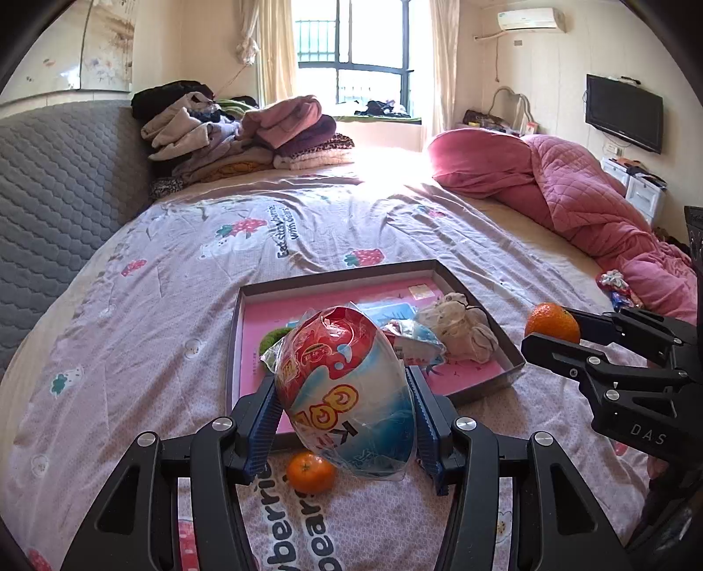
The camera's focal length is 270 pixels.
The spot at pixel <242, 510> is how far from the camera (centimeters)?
16.2 centimeters
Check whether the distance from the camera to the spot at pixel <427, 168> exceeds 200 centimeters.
no
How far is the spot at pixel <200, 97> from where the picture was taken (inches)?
35.1 inches
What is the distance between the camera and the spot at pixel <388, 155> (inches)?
50.0 inches
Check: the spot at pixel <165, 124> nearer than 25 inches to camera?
no
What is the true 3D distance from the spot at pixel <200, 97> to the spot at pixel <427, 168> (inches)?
44.3 inches
